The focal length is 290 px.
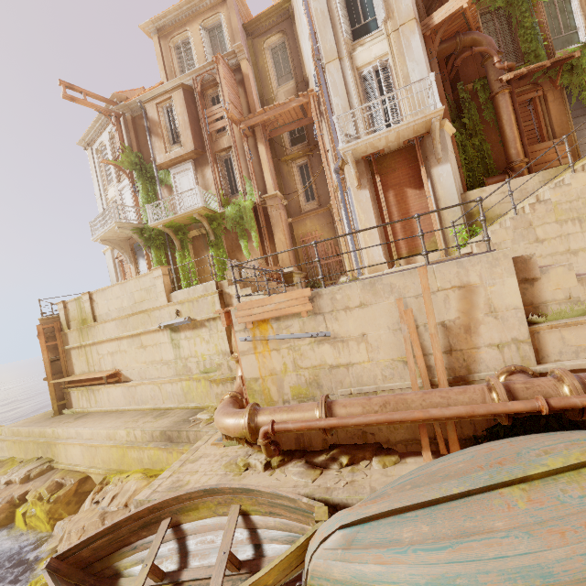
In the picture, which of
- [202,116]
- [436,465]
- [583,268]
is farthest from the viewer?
[202,116]

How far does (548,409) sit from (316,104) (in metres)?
15.2

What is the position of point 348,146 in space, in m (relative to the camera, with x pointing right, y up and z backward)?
(1.88, 4.98, -9.93)

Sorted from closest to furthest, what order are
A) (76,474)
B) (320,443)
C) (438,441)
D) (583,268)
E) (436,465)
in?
(436,465)
(438,441)
(320,443)
(583,268)
(76,474)

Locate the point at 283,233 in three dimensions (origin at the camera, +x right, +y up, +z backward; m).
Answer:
(-0.52, 3.26, -15.92)

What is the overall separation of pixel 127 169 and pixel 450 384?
20980 millimetres

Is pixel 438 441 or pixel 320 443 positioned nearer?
pixel 438 441

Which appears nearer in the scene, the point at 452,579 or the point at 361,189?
the point at 452,579

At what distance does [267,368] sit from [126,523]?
3.85m

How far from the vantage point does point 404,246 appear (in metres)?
10.9

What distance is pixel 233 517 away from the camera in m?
4.91

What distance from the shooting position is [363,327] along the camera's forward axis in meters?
5.68

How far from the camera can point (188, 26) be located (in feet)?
57.1

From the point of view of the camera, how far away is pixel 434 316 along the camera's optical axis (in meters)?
5.01

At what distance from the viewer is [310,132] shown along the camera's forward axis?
56.4 feet

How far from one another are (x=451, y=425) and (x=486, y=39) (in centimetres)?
1391

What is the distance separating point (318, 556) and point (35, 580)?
9448 millimetres

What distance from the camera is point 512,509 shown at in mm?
2957

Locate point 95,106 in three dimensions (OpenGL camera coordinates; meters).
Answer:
(-11.81, 11.15, -17.53)

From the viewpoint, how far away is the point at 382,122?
36.9 feet

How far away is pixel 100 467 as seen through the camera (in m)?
10.9

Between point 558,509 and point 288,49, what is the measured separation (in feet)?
73.5

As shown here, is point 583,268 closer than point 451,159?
Yes
